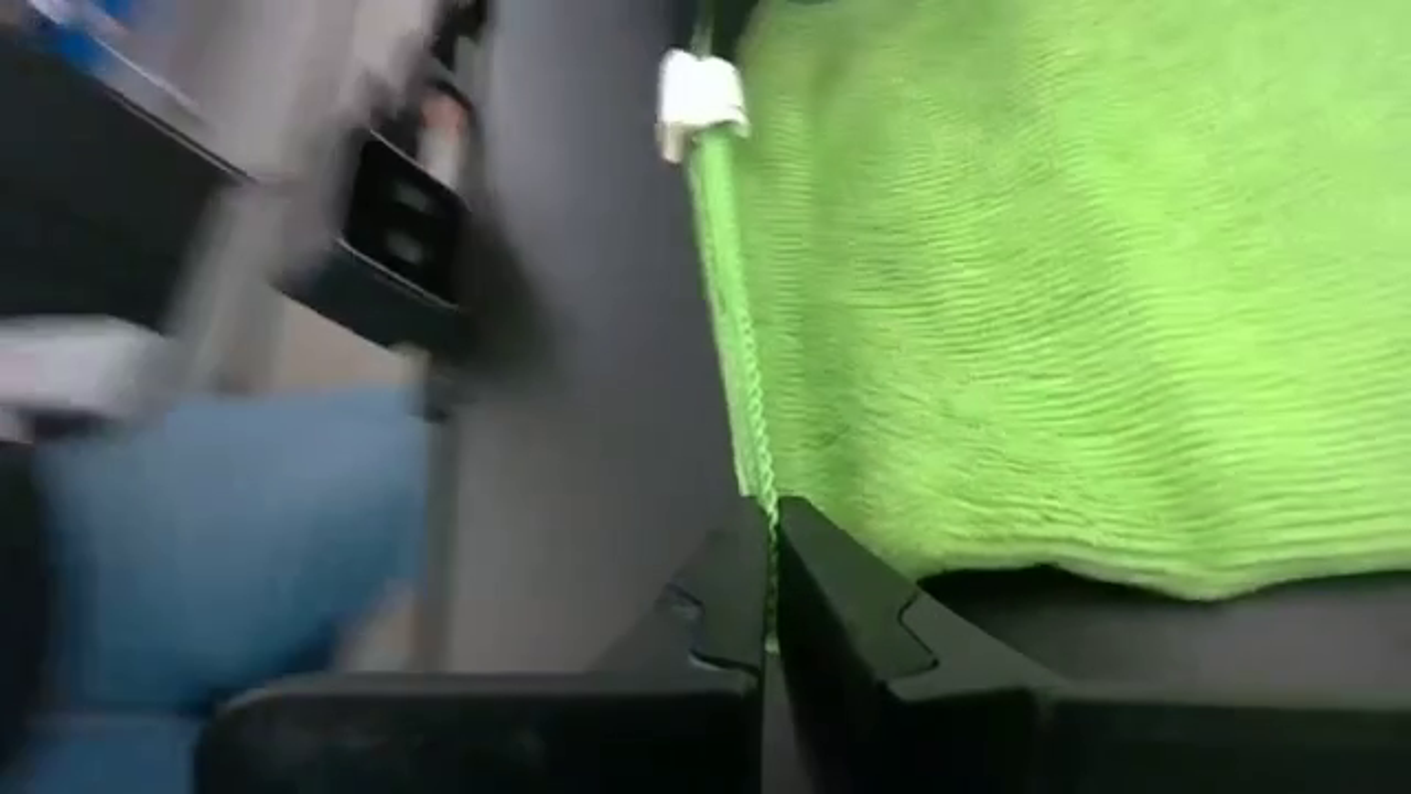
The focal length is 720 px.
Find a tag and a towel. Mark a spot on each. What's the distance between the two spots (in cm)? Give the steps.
Tag: pixel (704, 93), depth ~ 15.5 cm
Towel: pixel (1059, 287), depth ~ 12.6 cm
Gap across the image ~ 7.8 cm
Depth gap = 15.5 - 12.6 = 2.9 cm
Total distance = sqrt(gap across the image**2 + depth gap**2) = sqrt(7.8**2 + 2.9**2) = 8.3 cm
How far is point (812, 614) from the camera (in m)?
0.080
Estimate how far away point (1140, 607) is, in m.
0.109
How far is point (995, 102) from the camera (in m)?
0.145
